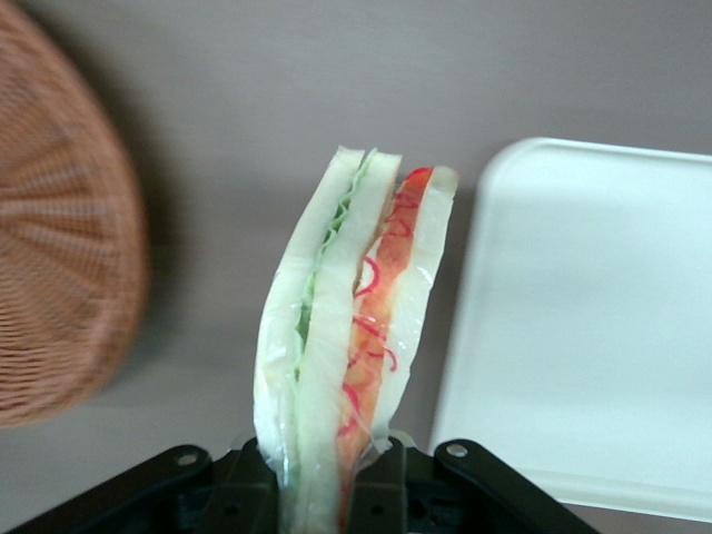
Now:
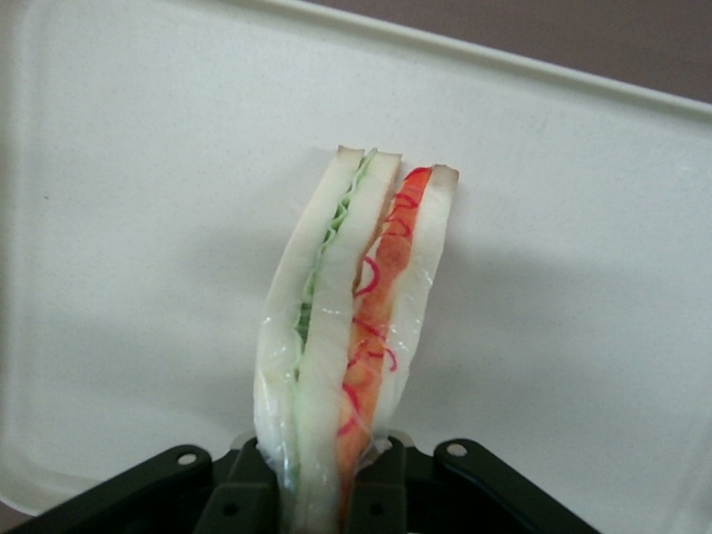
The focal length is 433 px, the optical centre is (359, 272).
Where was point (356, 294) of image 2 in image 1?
moved
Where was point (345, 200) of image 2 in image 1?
moved
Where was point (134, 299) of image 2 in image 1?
[544, 347]
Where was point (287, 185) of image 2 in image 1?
[665, 265]
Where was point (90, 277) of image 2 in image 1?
[516, 335]
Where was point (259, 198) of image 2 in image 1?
[643, 275]
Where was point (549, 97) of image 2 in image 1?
out of view
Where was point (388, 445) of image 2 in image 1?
on the gripper
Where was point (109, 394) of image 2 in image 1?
[517, 408]
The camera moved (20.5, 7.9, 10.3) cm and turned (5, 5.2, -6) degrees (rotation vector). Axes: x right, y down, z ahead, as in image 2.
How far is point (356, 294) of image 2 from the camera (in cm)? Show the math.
Match in image 1: it moved, so can't triangulate
Estimated depth ~ 12.0 cm
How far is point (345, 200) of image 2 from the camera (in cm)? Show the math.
Match in image 1: it moved, so can't triangulate
Estimated depth ~ 14.2 cm
